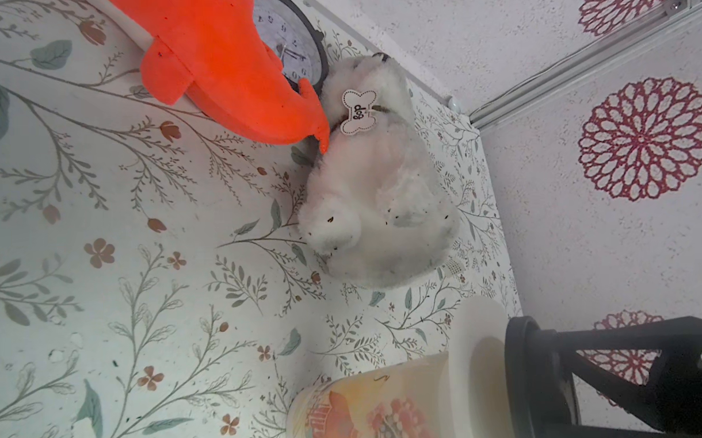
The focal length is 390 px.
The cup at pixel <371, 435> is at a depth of 9.2 inches.
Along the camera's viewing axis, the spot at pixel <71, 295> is 9.3 inches out.
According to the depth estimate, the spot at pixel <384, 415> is 9.0 inches from the camera.
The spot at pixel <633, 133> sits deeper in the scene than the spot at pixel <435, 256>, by 13.2 inches.
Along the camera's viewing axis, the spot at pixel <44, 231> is 9.4 inches out.
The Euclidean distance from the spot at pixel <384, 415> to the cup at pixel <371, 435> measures 0.7 inches.
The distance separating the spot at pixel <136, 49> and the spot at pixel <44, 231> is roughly 5.7 inches.
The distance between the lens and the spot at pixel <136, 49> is 12.3 inches.
